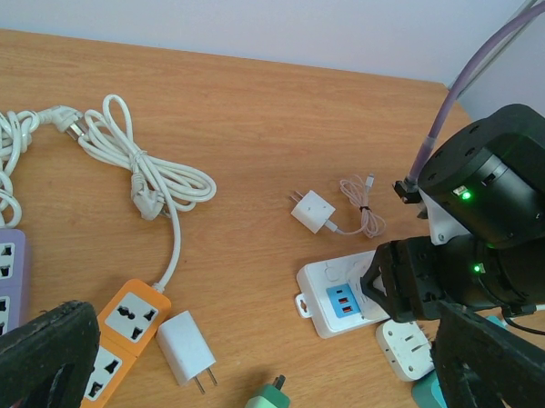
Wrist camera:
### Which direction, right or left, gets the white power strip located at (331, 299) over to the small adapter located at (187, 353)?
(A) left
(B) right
A

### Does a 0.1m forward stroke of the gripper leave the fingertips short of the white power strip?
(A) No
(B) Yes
B

